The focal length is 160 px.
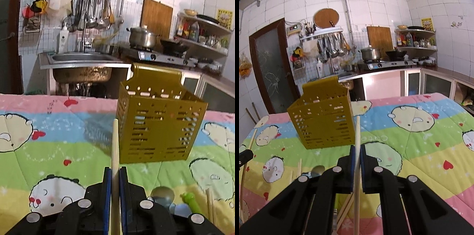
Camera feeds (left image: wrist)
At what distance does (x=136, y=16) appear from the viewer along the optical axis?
4.974 ft

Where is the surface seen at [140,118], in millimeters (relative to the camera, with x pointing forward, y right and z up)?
(254, 36, -1)

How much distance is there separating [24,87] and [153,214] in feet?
5.39

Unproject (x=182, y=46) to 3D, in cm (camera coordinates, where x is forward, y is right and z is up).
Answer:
(143.8, 64.1, 71.1)

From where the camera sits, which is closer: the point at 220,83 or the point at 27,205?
the point at 27,205

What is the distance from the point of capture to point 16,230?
0.157 feet

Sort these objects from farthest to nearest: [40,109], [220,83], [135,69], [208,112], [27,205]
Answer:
1. [220,83]
2. [208,112]
3. [40,109]
4. [135,69]
5. [27,205]

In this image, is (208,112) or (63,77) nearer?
(208,112)

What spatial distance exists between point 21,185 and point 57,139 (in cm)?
12.7

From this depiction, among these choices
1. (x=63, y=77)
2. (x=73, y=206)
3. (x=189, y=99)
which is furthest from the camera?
(x=63, y=77)

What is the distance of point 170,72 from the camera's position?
1.009ft

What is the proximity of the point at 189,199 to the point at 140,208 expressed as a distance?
205 millimetres

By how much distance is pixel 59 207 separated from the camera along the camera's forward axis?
0.20 m

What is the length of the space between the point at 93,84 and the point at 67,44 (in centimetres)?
45.9

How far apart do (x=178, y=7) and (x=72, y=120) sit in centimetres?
210.2

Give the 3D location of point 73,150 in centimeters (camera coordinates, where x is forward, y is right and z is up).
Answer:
(29.9, -8.4, -6.0)

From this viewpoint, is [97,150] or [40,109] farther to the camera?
[40,109]

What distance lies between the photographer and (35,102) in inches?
17.21

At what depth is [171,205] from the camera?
0.22 metres

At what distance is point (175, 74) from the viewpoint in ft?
1.02

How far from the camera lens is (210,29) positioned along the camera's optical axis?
5.494 feet

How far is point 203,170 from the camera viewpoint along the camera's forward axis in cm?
29.3

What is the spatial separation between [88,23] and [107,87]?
24.27 inches
